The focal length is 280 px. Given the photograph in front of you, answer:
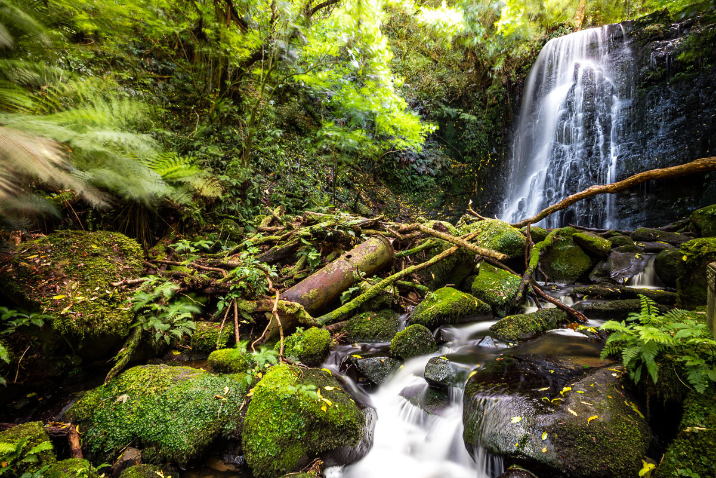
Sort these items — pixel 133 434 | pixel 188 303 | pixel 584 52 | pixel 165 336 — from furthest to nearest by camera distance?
pixel 584 52, pixel 188 303, pixel 165 336, pixel 133 434

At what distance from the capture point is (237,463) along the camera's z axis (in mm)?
2271

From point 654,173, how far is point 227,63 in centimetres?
854

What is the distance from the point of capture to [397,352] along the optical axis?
3.43m

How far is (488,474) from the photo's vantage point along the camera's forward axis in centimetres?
222

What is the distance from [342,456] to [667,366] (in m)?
2.65

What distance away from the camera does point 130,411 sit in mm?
2305

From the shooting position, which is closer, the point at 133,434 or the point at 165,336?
the point at 133,434

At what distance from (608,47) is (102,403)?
17.0m

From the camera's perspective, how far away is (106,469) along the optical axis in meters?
2.05

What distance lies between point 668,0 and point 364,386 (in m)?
10.8

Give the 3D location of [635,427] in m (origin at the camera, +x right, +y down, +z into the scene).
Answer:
(2.00, 1.36, 2.01)

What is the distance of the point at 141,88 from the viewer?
6.02 m

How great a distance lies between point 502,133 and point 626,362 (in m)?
14.2

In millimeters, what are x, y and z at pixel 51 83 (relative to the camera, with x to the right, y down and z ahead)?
(-3236, -1638, 2941)

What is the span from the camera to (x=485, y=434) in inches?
89.8

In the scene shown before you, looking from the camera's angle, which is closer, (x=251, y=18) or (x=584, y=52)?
(x=251, y=18)

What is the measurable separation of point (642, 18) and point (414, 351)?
1499 cm

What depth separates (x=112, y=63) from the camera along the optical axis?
19.7 feet

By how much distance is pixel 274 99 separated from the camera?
8.83m

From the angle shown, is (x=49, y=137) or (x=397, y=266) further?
(x=397, y=266)

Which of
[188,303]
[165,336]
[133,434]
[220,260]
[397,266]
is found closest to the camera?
[133,434]

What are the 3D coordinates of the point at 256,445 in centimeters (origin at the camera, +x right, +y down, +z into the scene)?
(-78, 158, 214)
